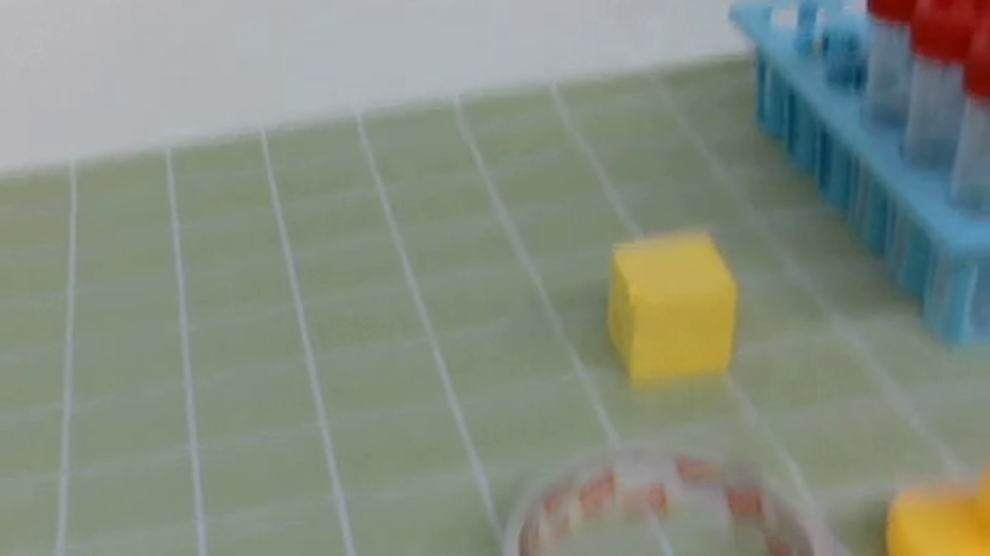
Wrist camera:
To fit around the cube seen at (673, 293), the fingers should spread 4.9 cm.
Relative to the camera, the tape roll seen at (634, 481) sits at a depth of 44.6 cm.
